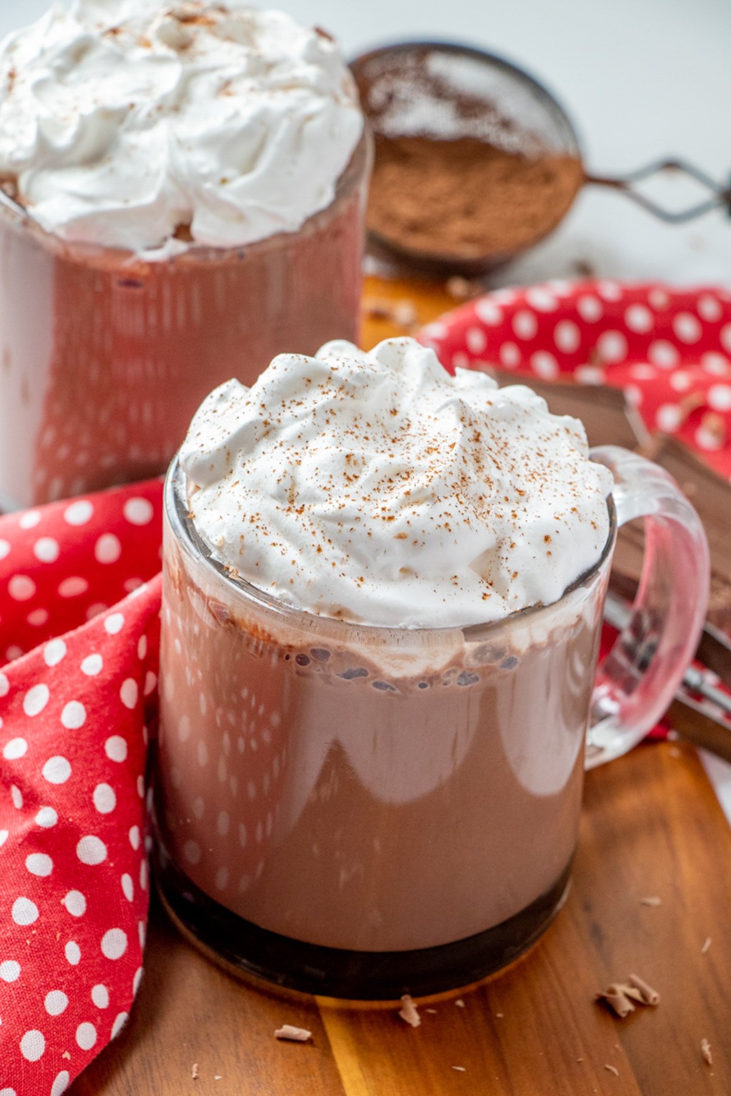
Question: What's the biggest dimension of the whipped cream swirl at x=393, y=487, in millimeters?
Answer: 78mm

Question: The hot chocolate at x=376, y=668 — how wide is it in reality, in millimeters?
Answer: 79mm

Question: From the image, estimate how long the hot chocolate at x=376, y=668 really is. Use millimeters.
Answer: 120mm

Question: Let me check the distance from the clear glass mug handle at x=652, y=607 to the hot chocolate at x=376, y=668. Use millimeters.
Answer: 108mm

